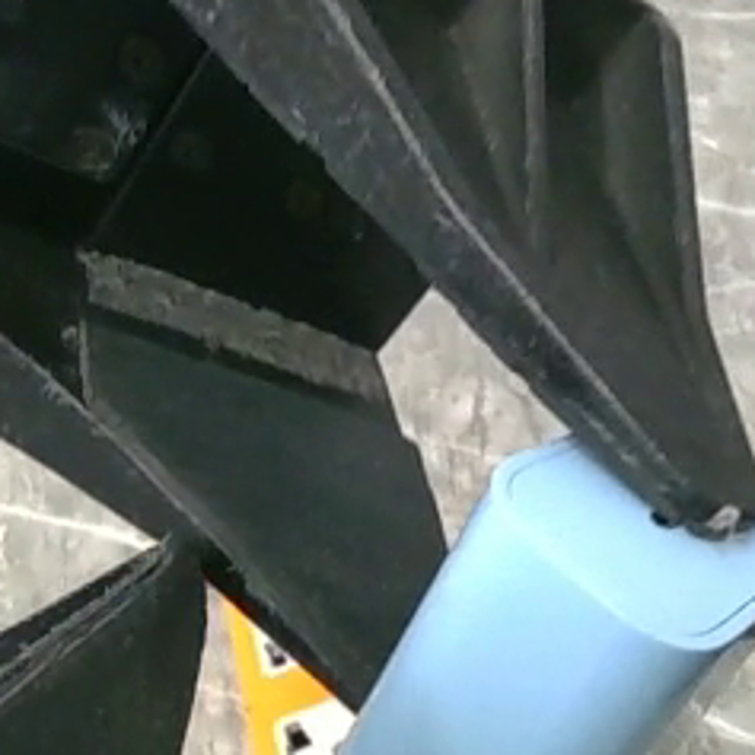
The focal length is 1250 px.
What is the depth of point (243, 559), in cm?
15.0
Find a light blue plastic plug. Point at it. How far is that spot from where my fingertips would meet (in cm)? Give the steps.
Where the fingertips would meet: pixel (487, 580), depth ≈ 14.9 cm
Light blue plastic plug: pixel (543, 727), depth ≈ 11.7 cm
Ahead = object depth - fingertip depth = 11.7 - 14.9 = -3.2 cm
Right of the fingertips ≈ 0.6 cm
Down from the fingertips ≈ 1.0 cm
Distance = √(ahead² + right² + down²) = √((-3.2)² + 0.6² + 1.0²) = 3.4 cm
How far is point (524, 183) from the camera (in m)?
0.137
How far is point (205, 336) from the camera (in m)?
0.176
